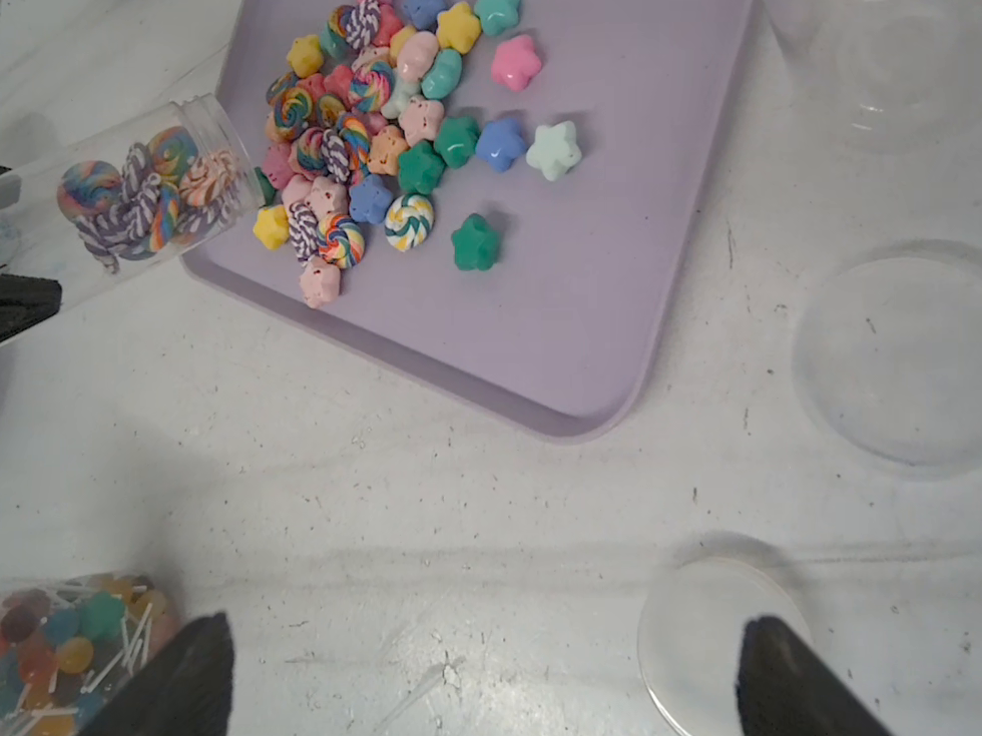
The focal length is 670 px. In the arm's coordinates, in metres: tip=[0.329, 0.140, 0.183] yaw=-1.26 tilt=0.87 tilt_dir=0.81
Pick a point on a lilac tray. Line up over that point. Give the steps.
Lilac tray: at (532, 338)
Where the gripper would land: (724, 544)
Offset right in the image: about -0.072 m
Offset up in the image: about 0.074 m
Image right, in the arm's axes = (cos(yaw), sin(yaw)) = (cos(-1.26), sin(-1.26)) = (0.306, -0.952)
Image up, in the arm's axes = (-sin(yaw), cos(yaw)) = (0.952, 0.306)
Move = offset right * image right + offset up * image up = -0.072 * (0.306, -0.952) + 0.074 * (0.952, 0.306) = (0.048, 0.091) m
Target = tip + move = (0.329, 0.140) + (0.048, 0.091) = (0.377, 0.231) m
Distance to move = sqrt(0.048^2 + 0.091^2) = 0.103 m
Lined up to begin with (within 0.02 m)? 0.103 >= 0.02, so no
